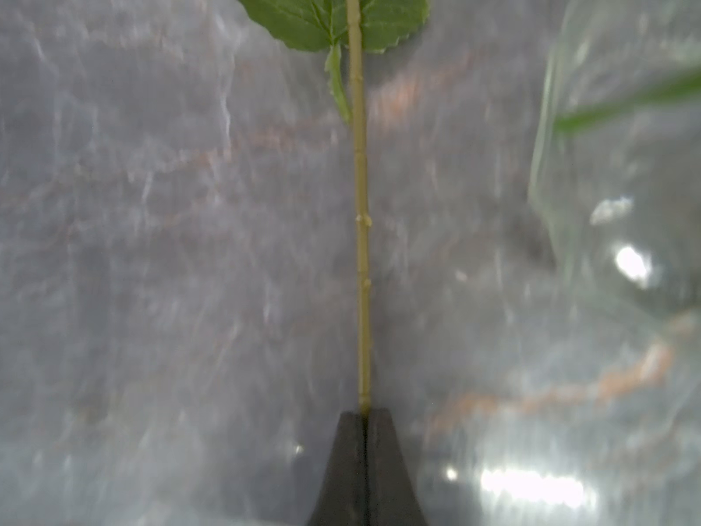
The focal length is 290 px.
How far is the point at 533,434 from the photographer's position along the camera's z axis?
93 millimetres

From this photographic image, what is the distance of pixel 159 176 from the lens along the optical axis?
0.111 m

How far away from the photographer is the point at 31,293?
0.381ft

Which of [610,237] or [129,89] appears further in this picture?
[129,89]

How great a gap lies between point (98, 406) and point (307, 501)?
83mm

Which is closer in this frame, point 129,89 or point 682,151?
point 682,151

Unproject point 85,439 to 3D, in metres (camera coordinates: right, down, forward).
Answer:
(-0.097, 0.061, 0.111)

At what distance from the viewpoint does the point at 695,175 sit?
8.9cm

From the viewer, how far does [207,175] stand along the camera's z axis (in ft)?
0.357

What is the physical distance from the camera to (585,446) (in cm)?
9.1

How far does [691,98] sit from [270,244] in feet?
0.468

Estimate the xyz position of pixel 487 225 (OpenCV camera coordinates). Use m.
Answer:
(0.045, -0.012, 0.096)

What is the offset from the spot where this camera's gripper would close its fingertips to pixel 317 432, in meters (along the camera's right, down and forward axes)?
(-0.013, 0.004, 0.005)

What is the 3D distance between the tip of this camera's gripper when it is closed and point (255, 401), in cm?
3.6

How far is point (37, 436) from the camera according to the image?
0.373 ft

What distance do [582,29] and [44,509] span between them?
0.809 ft

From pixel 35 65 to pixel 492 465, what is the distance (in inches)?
8.61

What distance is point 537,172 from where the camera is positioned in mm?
95

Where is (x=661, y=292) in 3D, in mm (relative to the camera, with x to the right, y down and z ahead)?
(96, 8, 89)

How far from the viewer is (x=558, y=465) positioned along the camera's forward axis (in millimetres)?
92

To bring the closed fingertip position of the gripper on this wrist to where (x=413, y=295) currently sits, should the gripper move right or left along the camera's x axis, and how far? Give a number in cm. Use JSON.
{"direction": "right", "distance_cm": 1.9}

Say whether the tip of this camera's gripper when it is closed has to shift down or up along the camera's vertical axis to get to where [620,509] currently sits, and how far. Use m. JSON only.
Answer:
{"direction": "down", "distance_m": 0.021}

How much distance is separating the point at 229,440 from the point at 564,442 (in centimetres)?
11.0

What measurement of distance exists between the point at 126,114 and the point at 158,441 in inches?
4.50
